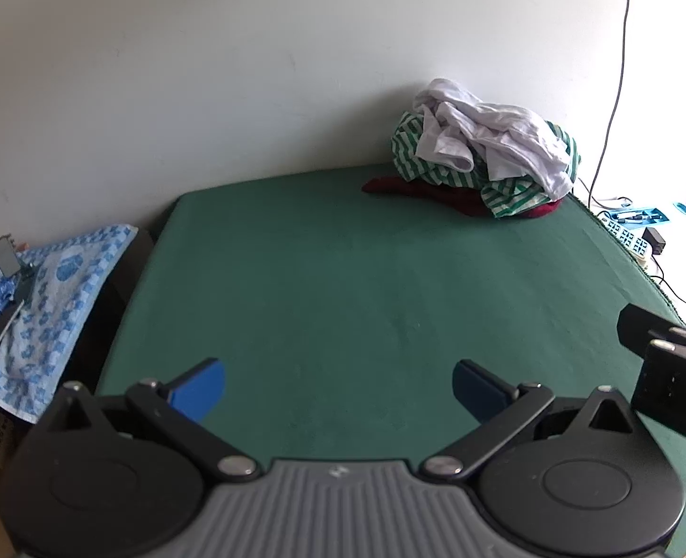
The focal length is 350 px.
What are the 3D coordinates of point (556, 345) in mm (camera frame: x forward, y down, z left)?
(340, 75, -243)

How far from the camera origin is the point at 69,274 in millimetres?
541

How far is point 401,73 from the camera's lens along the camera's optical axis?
57.1 centimetres

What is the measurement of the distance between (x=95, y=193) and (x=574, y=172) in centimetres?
100.9

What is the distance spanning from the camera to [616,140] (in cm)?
66.4

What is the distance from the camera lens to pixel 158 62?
49.4cm

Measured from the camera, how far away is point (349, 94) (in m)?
0.594

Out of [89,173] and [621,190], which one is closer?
[89,173]

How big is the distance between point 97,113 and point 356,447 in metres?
0.748

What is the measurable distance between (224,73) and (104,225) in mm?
469

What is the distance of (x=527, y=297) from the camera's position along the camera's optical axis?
39.6 centimetres

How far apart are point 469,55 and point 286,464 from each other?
2.366ft

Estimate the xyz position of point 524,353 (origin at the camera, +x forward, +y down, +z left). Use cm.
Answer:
(34.0, 8.1, -19.8)

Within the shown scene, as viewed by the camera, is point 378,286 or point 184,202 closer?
point 378,286

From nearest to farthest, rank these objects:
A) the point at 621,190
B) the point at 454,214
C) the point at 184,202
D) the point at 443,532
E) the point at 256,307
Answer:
the point at 443,532, the point at 256,307, the point at 454,214, the point at 184,202, the point at 621,190

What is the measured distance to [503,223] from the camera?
0.510 metres

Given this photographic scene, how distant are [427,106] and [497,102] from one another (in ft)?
0.591

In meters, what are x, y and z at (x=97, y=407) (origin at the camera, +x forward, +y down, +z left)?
(0.073, 0.034, 0.066)

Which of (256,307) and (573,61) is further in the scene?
(573,61)

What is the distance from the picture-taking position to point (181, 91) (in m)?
0.543

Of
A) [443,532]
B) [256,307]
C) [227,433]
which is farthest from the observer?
[256,307]

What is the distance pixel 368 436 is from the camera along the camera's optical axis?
0.971 ft

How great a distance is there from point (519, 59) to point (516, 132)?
0.246 m
